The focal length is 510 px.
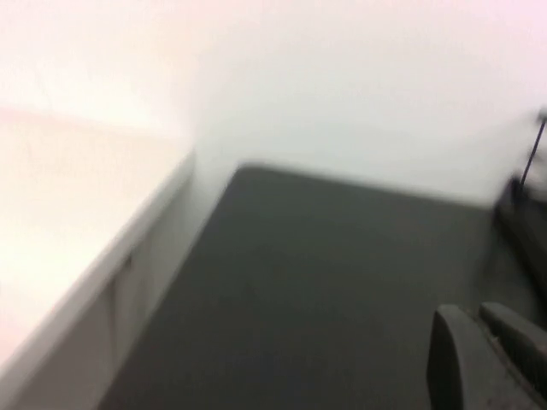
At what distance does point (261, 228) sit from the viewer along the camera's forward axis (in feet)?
1.857

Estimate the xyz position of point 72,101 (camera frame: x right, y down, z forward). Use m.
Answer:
(-0.279, -0.157, 0.733)

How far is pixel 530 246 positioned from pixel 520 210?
0.078m

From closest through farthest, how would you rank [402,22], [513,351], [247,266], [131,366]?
[513,351]
[131,366]
[247,266]
[402,22]

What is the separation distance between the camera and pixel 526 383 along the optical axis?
0.269 ft

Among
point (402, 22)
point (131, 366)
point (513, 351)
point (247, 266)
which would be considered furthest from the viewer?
point (402, 22)

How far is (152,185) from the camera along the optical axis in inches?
25.53

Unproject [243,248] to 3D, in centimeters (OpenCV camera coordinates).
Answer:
(-2.8, 3.7, 52.3)

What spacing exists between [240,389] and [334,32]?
453 mm

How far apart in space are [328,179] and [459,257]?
21.7 centimetres

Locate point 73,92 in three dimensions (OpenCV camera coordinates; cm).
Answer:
(-27.4, -16.8, 72.8)

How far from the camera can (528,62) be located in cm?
61.4

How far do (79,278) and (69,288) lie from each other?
0.70 inches

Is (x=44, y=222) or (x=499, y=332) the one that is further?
(x=44, y=222)

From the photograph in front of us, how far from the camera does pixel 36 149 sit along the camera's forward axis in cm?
70.9

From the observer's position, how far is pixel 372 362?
1.296ft

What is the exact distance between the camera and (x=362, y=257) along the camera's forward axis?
0.537m

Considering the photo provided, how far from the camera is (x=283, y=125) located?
2.276 ft

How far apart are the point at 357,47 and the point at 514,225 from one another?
28.7 centimetres

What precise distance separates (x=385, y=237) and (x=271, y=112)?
0.765ft

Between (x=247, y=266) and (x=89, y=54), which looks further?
(x=89, y=54)

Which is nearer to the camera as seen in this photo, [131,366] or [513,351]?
[513,351]

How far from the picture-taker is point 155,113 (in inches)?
28.29
